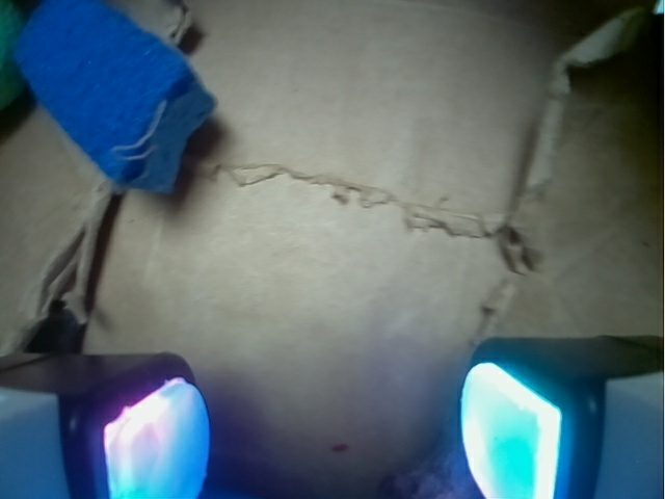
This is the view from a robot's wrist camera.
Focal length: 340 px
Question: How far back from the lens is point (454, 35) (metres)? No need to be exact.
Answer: The depth is 0.09m.

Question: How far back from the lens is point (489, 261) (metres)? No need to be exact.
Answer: The depth is 0.08m.

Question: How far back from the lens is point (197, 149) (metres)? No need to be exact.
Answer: The depth is 0.09m.

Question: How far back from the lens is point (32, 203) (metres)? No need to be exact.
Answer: The depth is 0.10m.

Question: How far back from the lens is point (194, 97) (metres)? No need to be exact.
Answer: The depth is 0.07m.

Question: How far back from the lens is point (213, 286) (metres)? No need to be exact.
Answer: The depth is 0.09m.

